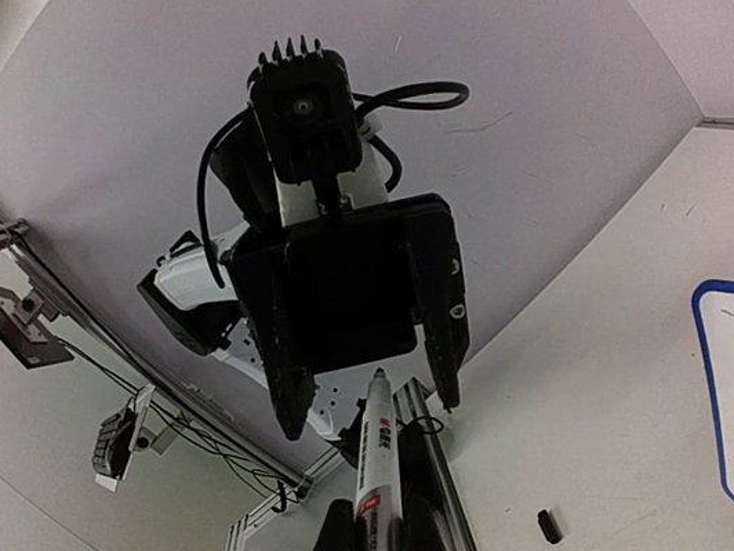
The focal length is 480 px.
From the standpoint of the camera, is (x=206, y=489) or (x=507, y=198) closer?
(x=507, y=198)

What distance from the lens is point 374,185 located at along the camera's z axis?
218mm

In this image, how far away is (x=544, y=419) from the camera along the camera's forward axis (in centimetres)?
56.0

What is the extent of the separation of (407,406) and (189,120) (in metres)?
0.594

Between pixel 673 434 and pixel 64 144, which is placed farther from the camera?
pixel 64 144

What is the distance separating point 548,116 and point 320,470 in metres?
0.770

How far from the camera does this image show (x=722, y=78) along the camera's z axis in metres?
0.593

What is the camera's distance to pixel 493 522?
498mm

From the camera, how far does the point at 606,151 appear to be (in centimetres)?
73.9

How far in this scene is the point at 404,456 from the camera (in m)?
0.662

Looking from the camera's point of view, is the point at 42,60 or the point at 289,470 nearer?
the point at 42,60

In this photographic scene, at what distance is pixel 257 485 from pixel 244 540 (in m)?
0.152

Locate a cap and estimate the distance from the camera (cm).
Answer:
(548,525), 42.8 cm

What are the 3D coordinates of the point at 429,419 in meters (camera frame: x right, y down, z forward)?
(0.101, 0.232, 0.741)

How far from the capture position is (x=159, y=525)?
4.201 feet

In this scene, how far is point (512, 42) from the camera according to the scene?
67.9 cm

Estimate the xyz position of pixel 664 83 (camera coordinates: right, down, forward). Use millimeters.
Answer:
(544, -355, 708)

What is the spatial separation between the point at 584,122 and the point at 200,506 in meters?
1.398

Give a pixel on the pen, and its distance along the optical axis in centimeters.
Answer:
(381, 461), 11.1 centimeters
